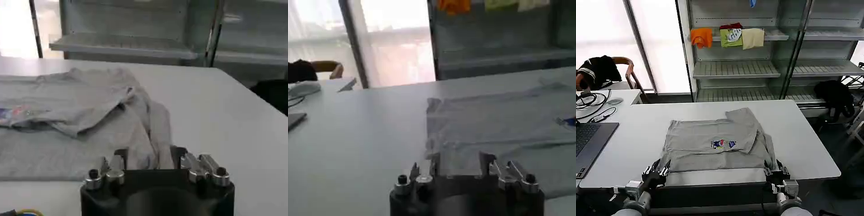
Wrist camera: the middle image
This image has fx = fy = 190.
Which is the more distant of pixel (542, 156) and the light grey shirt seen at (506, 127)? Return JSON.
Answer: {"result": "light grey shirt seen at (506, 127)"}
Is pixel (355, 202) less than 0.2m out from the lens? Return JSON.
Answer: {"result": false}
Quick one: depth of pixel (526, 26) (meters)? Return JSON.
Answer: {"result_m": 1.456}
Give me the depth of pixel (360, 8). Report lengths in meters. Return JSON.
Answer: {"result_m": 1.658}
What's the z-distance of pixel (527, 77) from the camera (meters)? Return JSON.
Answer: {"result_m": 0.616}
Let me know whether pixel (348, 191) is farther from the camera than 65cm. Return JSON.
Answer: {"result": false}
